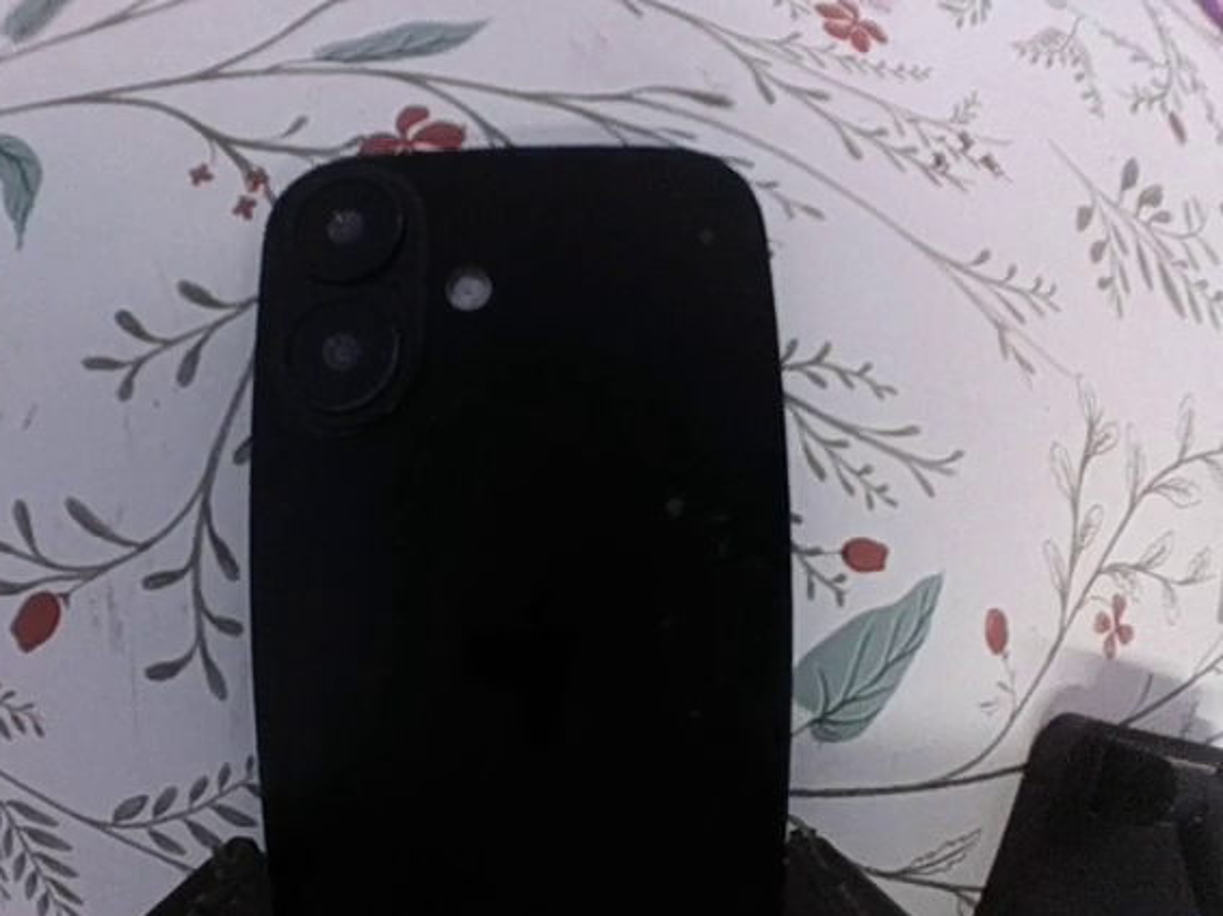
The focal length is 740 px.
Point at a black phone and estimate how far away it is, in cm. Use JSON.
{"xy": [520, 629], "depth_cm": 9.2}
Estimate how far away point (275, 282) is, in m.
0.094
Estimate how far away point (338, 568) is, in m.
0.092
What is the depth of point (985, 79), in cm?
11.6
